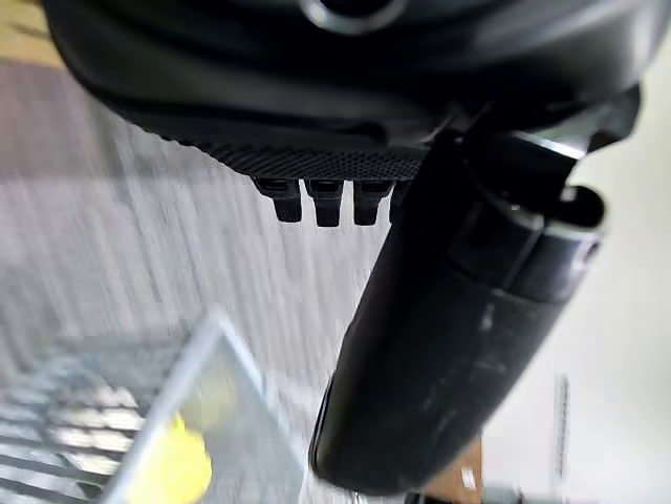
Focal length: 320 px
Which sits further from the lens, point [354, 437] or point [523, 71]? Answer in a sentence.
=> Depth comparison of point [523, 71] and point [354, 437]: the farther is point [354, 437].
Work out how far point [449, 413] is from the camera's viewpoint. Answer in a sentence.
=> By my estimate, point [449, 413] is 6.5 centimetres from the camera.
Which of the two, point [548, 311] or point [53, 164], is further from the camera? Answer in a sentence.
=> Of point [548, 311] and point [53, 164], the more remote from the camera is point [53, 164].
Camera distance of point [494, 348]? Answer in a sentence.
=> The range from the camera to point [494, 348] is 5.7 centimetres.
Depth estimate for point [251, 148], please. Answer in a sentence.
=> The distance from the camera to point [251, 148] comes out to 7.6 centimetres.
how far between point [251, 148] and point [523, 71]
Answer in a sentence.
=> The real-world distance between point [251, 148] and point [523, 71] is approximately 5.8 centimetres.
